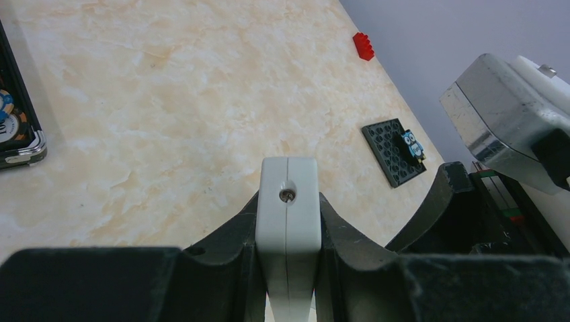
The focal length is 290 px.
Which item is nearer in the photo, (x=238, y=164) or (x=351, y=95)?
(x=238, y=164)

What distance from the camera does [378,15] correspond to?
75.0cm

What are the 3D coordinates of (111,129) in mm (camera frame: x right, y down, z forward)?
(-188, -33, 304)

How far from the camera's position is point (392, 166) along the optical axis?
546 mm

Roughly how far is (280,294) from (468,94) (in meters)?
0.10

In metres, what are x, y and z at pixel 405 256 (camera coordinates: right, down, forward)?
(0.014, 0.012, 0.036)

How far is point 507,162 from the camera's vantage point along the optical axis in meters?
0.09

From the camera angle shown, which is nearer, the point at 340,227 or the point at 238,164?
the point at 340,227

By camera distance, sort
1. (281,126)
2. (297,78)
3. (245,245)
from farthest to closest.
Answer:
(297,78), (281,126), (245,245)

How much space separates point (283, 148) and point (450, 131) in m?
0.51

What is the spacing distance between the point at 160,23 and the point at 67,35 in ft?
0.38

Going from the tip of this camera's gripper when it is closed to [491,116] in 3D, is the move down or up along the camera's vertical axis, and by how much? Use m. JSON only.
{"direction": "up", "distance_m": 0.034}

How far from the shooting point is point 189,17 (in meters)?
0.43

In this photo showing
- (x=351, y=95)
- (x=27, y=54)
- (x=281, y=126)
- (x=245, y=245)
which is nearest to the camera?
(x=245, y=245)

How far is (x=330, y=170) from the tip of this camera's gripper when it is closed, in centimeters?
32.1

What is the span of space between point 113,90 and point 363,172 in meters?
0.39

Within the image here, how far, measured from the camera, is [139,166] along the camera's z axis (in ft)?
1.00

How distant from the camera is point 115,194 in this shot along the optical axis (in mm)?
282

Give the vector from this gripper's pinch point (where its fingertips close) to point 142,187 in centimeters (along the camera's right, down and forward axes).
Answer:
(-15.2, 0.8, 14.8)

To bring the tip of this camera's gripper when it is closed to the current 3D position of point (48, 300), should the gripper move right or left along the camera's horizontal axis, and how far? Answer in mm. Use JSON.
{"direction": "left", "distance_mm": 26}

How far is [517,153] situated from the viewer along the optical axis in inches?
3.43

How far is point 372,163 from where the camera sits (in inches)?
20.96

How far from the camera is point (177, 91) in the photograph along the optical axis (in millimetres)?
368

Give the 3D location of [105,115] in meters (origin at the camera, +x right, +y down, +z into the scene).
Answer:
(-0.196, -0.048, 0.306)

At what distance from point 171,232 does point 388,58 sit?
2.288 ft

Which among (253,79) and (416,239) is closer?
(416,239)

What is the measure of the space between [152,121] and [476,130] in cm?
32.5
